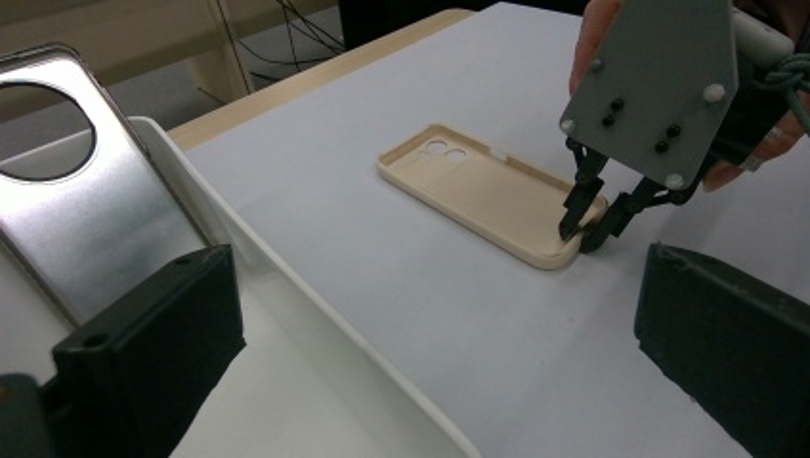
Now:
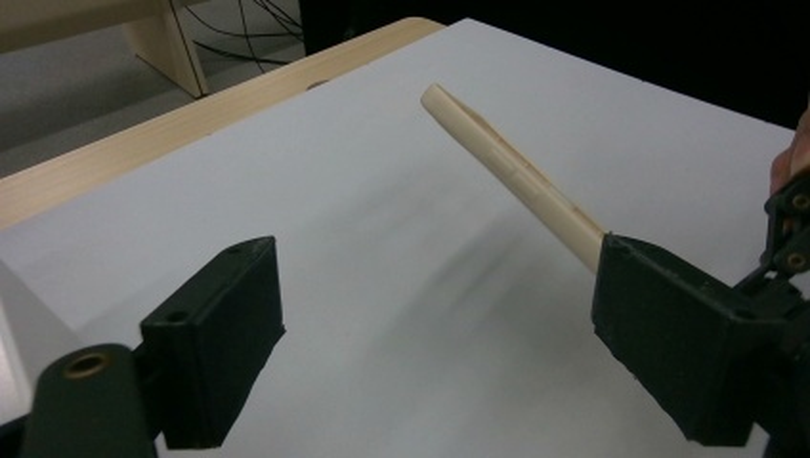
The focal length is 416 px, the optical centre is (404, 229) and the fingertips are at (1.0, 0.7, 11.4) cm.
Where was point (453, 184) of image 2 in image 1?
[497, 121]
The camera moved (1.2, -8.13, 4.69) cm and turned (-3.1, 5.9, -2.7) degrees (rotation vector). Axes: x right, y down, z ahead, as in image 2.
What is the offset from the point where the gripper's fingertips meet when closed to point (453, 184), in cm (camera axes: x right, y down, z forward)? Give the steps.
In image 1: (497, 121)
Lens distortion: small
With the camera's turn undone = (497, 121) rotated by (3.1, -5.9, 2.7) degrees = (459, 102)
Shift in y = 102 - 184 = -82 px
Pixels from centre = 102 - 229 = -127 px
Depth = (focal length · move down - pixels from centre · move ahead) / shift = (416 · (-8.13) - (-127) · 4.69) / (-82) = (-3382.08 - (-595.63)) / (-82) = -2786.45 / (-82) = 34.0 cm
Right of the camera = (x - centre x) · depth / focal length = (453 - 404) · 34.0 / 416 = 4.0 cm
Down from the camera = (y - centre y) · depth / focal length = (184 - 229) · 34.0 / 416 = -3.7 cm
Offset = (right, down, depth) - fingertips = (4.0, -3.7, 34.0) - (1.0, 0.7, 11.4) = (3.0, -4.4, 22.6) cm
Would closing now pinch that exact spot? no
